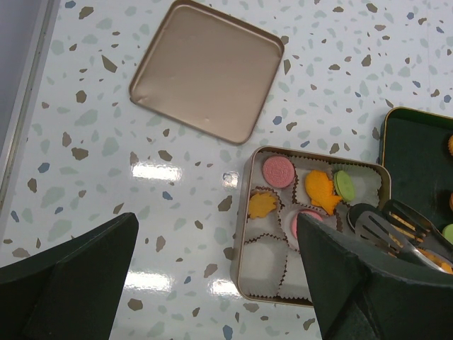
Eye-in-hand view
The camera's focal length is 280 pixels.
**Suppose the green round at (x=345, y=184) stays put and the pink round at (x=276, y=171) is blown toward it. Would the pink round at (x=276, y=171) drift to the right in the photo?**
yes

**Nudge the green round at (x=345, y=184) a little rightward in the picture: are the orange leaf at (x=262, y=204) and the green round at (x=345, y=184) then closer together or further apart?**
further apart

